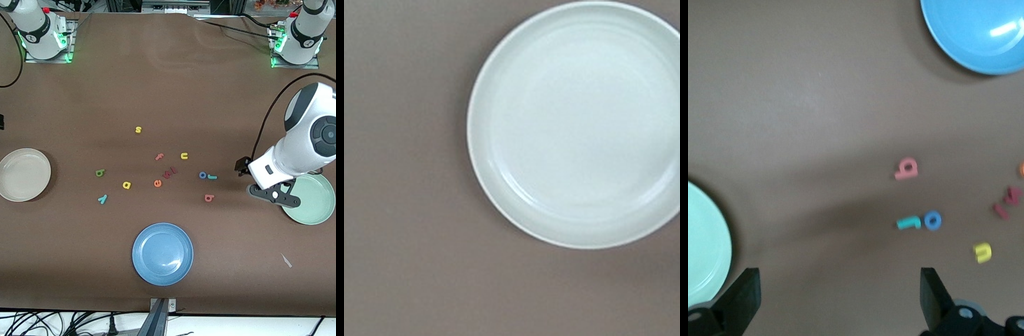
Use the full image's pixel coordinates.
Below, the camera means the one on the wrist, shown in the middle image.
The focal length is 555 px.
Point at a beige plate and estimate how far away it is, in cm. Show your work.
Position in the image: (590, 125)
Opposite edges: (505, 37), (678, 211)
Size in pixels = sqrt((678 - 505)^2 + (211 - 37)^2) = 245 px
True size ≈ 19.9 cm
Depth = focal length * true size / size in pixels = 555 * 19.9 / 245 = 45.1 cm
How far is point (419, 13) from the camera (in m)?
0.436
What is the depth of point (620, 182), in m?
0.474
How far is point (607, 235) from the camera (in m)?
0.476
